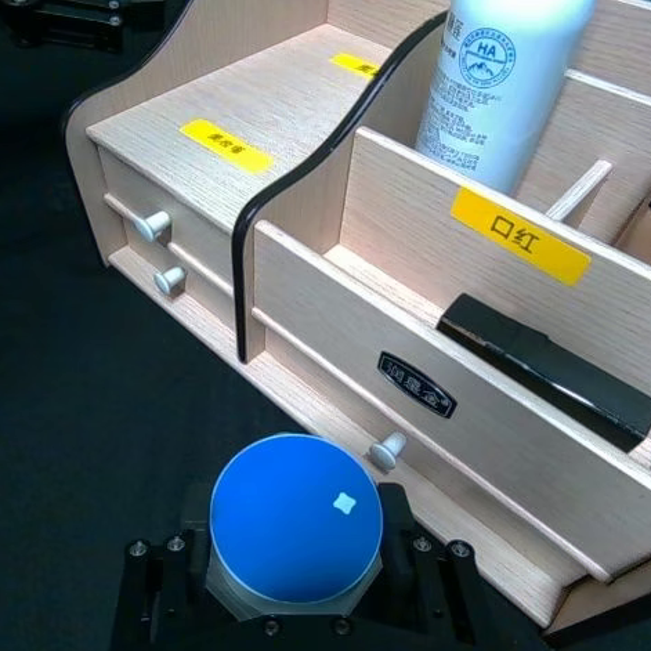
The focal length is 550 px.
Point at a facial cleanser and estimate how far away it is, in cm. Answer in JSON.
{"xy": [502, 82], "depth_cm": 17.7}
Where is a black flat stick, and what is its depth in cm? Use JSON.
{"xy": [550, 373], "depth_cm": 18.9}
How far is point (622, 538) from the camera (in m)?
0.153
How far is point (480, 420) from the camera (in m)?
0.170
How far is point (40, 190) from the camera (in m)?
0.354
